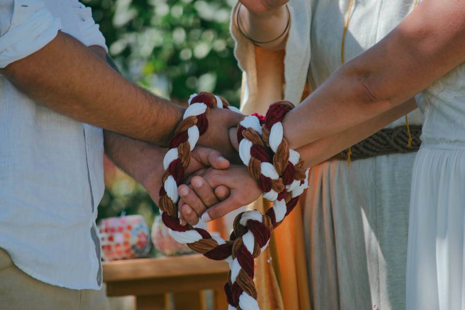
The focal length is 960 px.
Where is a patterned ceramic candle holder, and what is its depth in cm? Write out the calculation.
Position in the image: (124, 237)
Edge pixels: (100, 239), (148, 236)
Size in the image = √((148 - 100)² + (239 - 236)²) = 48 px
Real size ≈ 10.5 cm
Distance = focal length × real size / size in the image = 960 × 10.5 / 48 = 210.0 cm
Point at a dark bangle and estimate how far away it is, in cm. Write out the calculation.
Position in the image: (258, 41)
Edge pixels: (237, 27), (288, 27)
Size in the image = 288 - 237 = 51 px
Real size ≈ 8.4 cm
Distance = focal length × real size / size in the image = 960 × 8.4 / 51 = 158.1 cm
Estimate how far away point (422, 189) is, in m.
1.205
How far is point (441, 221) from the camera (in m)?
1.168
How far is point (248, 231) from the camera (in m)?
1.285
